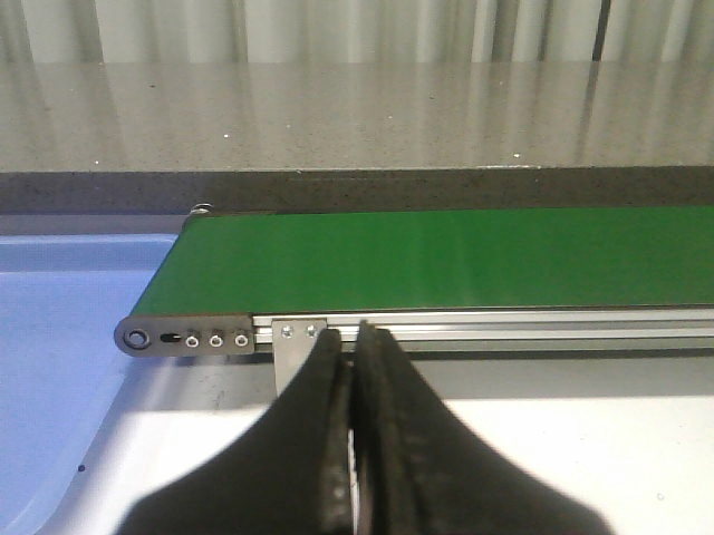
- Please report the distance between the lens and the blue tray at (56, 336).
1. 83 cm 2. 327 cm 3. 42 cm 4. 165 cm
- 3
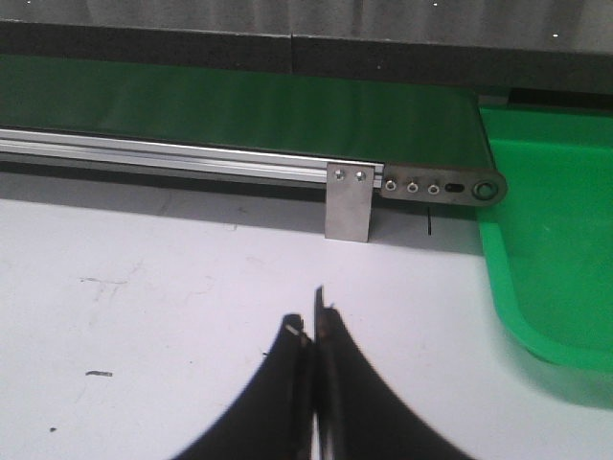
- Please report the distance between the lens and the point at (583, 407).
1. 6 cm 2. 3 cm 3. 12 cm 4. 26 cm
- 4
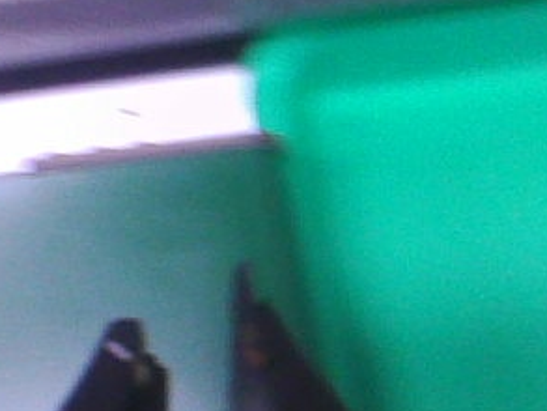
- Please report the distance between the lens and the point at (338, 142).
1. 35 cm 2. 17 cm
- 1
